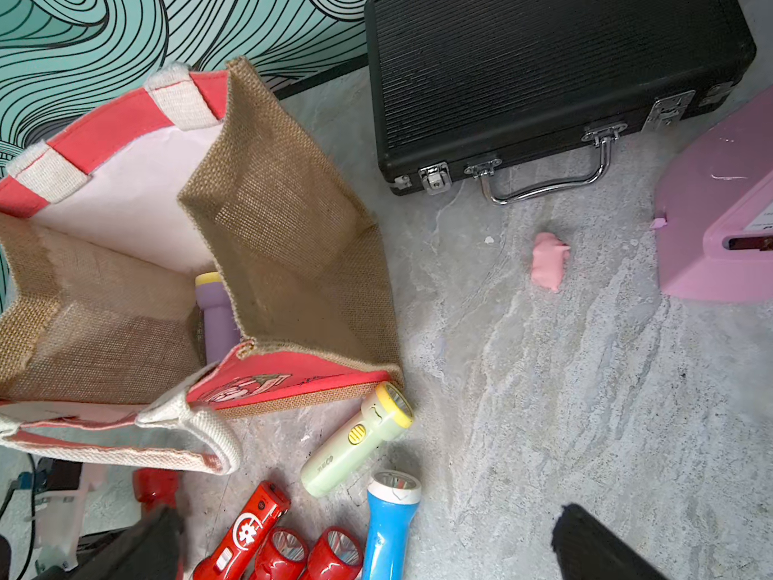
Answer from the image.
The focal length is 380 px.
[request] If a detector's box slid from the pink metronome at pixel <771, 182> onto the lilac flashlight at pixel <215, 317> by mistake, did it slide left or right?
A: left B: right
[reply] A
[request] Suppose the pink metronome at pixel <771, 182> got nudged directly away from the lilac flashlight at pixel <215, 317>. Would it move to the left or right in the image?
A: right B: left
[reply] A
